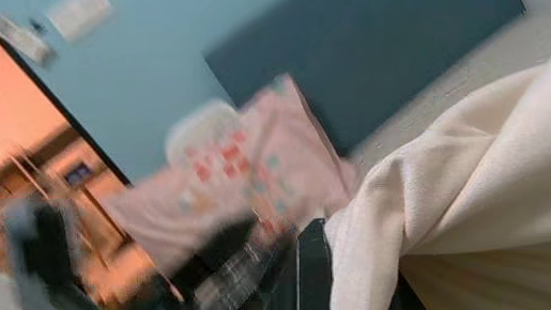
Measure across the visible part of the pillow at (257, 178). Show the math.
Actual size ≈ 57.8 cm
Endpoints: (150, 254), (323, 133)
Size in the image = √((323 - 150)² + (254 - 133)²) = 211 px
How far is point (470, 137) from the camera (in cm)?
8.3
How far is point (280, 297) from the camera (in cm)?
7.4
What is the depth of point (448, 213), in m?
0.079
